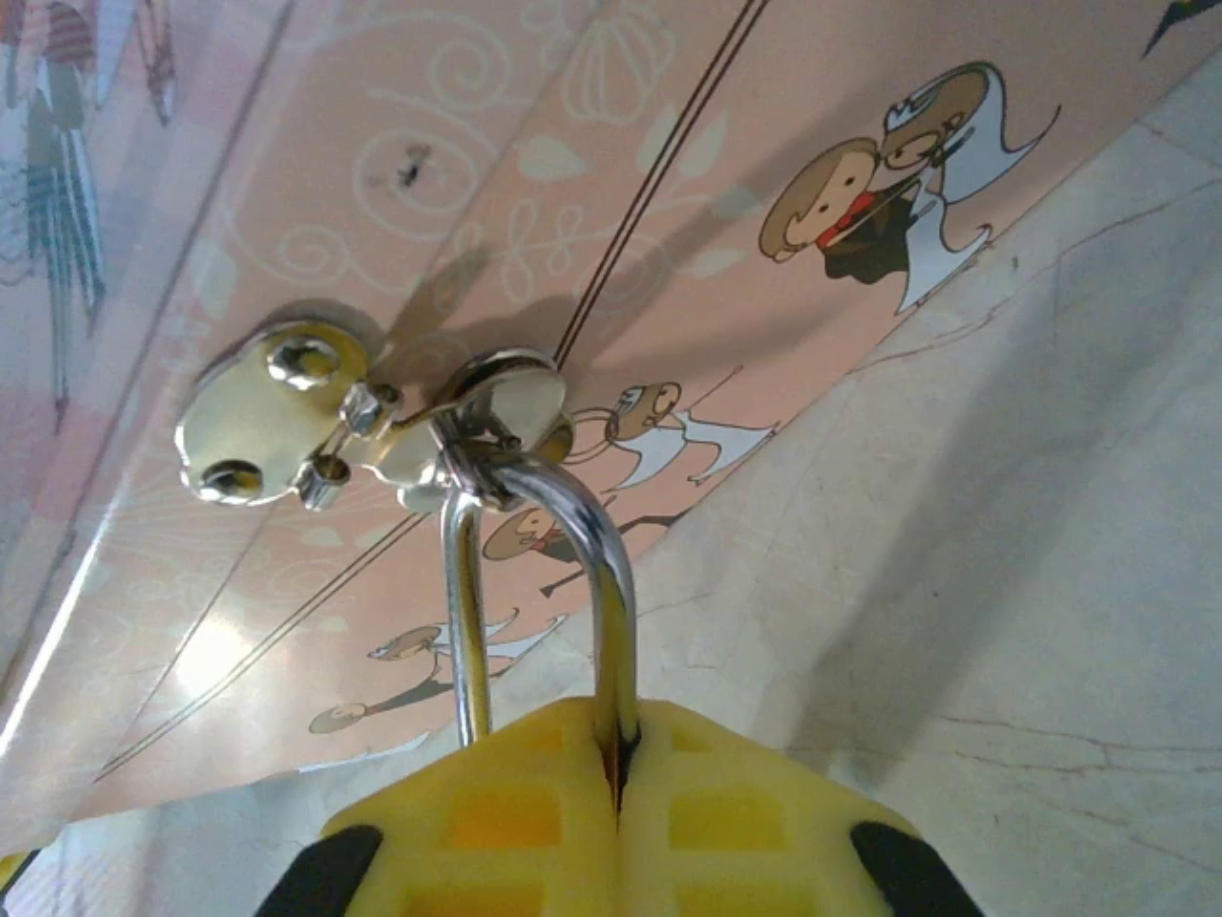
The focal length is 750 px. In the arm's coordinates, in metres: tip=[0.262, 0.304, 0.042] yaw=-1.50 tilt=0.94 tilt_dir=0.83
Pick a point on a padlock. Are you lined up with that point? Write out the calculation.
Padlock: pixel (602, 574)
Spot straight below the gripper: (753, 713)
Gap right in the picture ≈ 0.012 m (measured parallel to the ground, though from here the point appears left of the landing spot)
Gap up in the picture ≈ 0.020 m
Picture right, in the arm's axes = (cos(yaw), sin(yaw)) = (cos(-1.50), sin(-1.50)) = (0.071, -0.997)
Picture up, in the arm's axes = (-sin(yaw), cos(yaw)) = (0.997, 0.071)
Move = gap right × picture right + gap up × picture up = 0.012 × (0.071, -0.997) + 0.020 × (0.997, 0.071) = (0.021, -0.011) m
New position = tip + move = (0.262, 0.304) + (0.021, -0.011) = (0.283, 0.293) m
Length of the move = √(0.021² + (-0.011)²) = 0.024 m
Lined up (within 0.02 m)? 0.024 ≥ 0.02, so no
